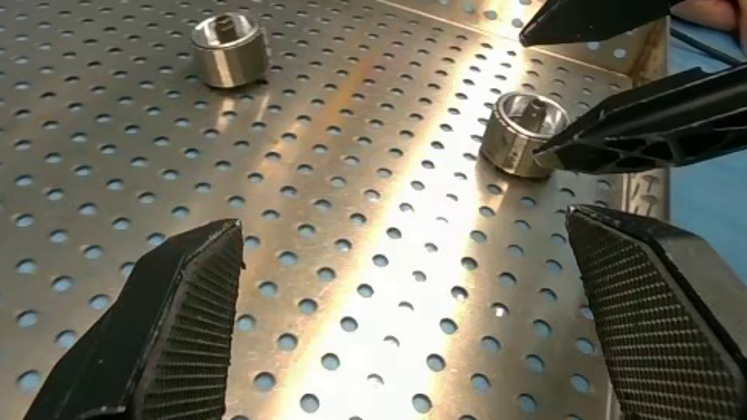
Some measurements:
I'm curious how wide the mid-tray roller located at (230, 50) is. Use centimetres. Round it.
3 cm
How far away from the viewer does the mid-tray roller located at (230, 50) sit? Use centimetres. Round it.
27 cm
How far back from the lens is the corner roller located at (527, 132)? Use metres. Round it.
0.25 m
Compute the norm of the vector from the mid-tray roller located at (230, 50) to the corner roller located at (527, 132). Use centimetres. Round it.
13 cm
